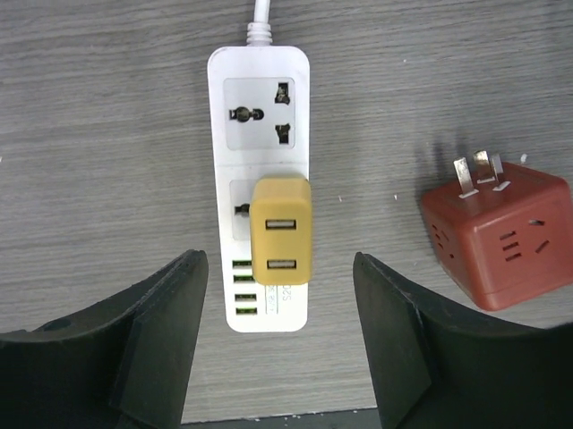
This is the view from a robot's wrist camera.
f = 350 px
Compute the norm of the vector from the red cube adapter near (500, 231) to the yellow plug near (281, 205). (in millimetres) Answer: about 108 mm
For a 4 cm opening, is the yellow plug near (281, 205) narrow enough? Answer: yes
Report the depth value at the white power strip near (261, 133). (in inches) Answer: about 6.9 in
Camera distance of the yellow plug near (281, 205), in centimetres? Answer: about 14.0 cm
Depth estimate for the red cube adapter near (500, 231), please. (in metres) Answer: about 0.166 m
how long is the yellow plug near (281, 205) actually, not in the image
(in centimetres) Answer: about 4.8 cm
